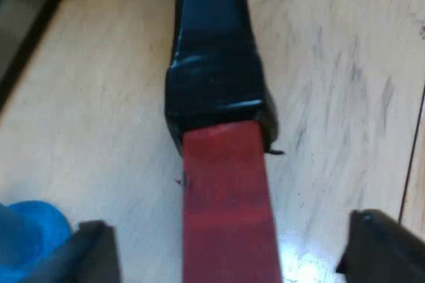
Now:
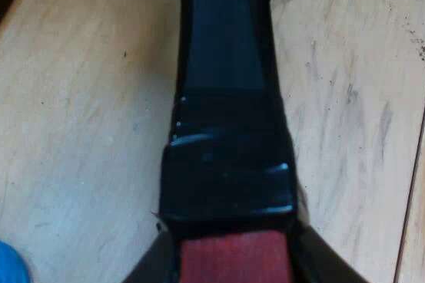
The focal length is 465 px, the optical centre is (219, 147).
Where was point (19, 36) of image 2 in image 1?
[62, 36]
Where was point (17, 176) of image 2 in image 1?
[60, 151]
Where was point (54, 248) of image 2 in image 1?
[92, 211]
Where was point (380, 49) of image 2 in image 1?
[382, 31]
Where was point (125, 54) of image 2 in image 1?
[151, 47]
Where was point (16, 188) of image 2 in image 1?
[60, 161]
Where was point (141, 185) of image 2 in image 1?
[165, 157]
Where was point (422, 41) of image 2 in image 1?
[422, 21]
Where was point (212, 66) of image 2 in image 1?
moved
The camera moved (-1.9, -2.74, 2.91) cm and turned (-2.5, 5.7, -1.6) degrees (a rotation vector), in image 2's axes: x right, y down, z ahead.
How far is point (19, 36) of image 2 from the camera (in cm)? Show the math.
In image 1: (62, 36)
Lens distortion: small
Without the rotation = (62, 36) rotated by (2.5, -5.7, 1.6) degrees = (10, 4)
Shift in y = 4 − 36 = -32 px
Pixels from centre = 4 − 147 = -143 px
Depth = (focal length × move down − pixels from centre × move ahead) / shift = (465 × (-2.74) − (-143) × 2.91) / (-32) = (-1274.1 − (-416.13)) / (-32) = -857.97 / (-32) = 26.8 cm
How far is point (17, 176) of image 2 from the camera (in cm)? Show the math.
In image 1: (60, 151)
Lens distortion: small
Without the rotation = (60, 151) rotated by (2.5, -5.7, 1.6) degrees = (6, 125)
Shift in y = 125 − 176 = -51 px
Pixels from centre = 125 − 147 = -22 px
Depth = (focal length × move down − pixels from centre × move ahead) / shift = (465 × (-2.74) − (-22) × 2.91) / (-51) = (-1274.1 − (-64.02)) / (-51) = -1210.08 / (-51) = 23.7 cm
